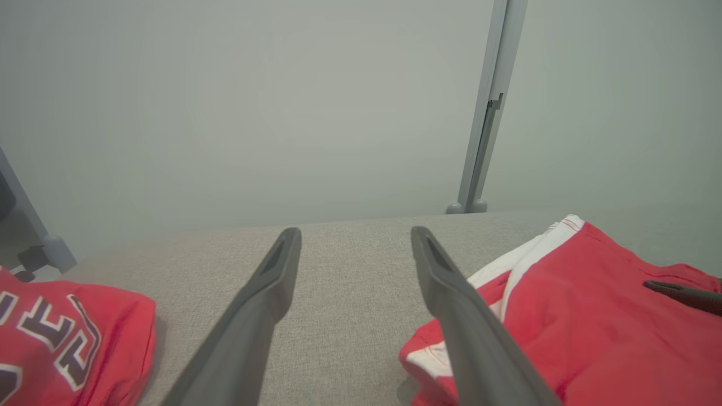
In camera coordinates, the grey post near column 485, row 112 has a depth of 626 millimeters.
The spot at pixel column 271, row 141 sits 578 millimeters from the camera.
The spot at pixel column 223, row 32 has a depth from the camera of 475 millimeters.
The depth of the spot at pixel column 201, row 97 is 517 millimeters.
The estimated depth of the spot at pixel column 208, row 75 from the camera is 502 millimeters.
